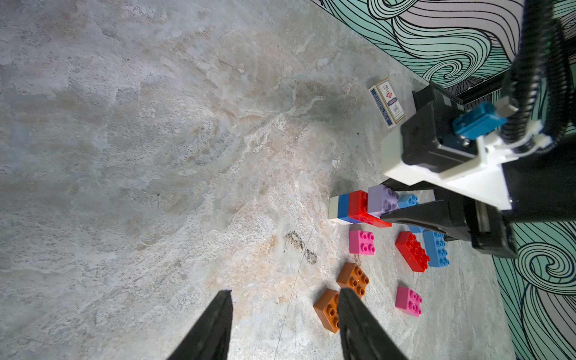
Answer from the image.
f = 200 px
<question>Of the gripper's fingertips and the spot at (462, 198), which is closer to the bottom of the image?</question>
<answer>The gripper's fingertips are closer to the bottom edge than the spot at (462, 198).</answer>
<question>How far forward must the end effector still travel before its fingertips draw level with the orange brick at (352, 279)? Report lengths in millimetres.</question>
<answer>Something like 126 millimetres.</answer>
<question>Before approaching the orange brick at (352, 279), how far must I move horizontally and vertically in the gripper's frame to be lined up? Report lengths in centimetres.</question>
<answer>The gripper should go 9.2 centimetres right and 14.3 centimetres down.</answer>
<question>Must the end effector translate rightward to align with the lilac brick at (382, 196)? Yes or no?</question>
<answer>yes</answer>
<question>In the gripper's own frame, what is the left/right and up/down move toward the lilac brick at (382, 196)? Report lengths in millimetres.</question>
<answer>In the gripper's frame, pointing the fingers straight at the lilac brick at (382, 196) calls for a shift of 121 millimetres right and 37 millimetres down.</answer>
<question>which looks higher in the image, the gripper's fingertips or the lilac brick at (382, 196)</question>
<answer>The lilac brick at (382, 196) is higher in the image.</answer>
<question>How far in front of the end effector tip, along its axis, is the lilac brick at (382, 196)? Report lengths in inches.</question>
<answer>It's 5.9 inches.</answer>
